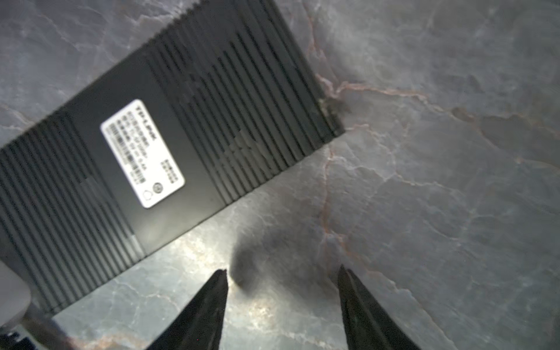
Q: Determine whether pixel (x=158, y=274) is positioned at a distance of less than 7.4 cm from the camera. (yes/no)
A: No
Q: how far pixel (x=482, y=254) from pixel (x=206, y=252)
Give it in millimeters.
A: 136 mm
